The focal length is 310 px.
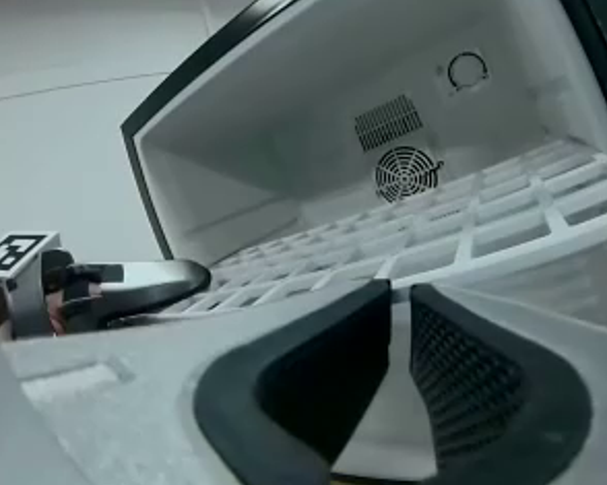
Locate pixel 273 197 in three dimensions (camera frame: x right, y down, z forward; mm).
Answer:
(-44, -63, 463)

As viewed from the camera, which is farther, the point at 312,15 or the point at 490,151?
the point at 490,151

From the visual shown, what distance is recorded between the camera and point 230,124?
1.161 feet

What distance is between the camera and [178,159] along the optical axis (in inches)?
14.14

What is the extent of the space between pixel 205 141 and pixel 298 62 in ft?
0.52

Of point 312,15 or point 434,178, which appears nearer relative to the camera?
point 312,15

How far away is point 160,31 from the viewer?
2035 millimetres

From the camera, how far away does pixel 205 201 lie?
38.0 cm

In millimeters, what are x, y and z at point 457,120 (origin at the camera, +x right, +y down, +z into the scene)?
(179, -139, 317)

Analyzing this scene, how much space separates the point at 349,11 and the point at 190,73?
0.478 ft

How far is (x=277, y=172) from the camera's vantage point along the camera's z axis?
1.551 ft

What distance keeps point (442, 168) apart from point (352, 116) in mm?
143

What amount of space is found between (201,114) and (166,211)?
0.11m

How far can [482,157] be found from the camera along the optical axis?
31.8 cm

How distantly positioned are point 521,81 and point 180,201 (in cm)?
40.7

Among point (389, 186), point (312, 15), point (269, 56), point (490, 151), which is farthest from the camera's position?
point (389, 186)

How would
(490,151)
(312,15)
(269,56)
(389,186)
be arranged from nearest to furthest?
(312,15) → (269,56) → (490,151) → (389,186)

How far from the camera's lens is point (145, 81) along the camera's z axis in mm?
2043

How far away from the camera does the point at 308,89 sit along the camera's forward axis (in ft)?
1.09

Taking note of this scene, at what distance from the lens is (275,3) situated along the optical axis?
0.18 metres

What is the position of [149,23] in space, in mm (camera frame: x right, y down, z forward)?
(-1280, -1489, 1992)

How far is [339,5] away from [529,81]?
225 mm

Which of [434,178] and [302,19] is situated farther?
[434,178]
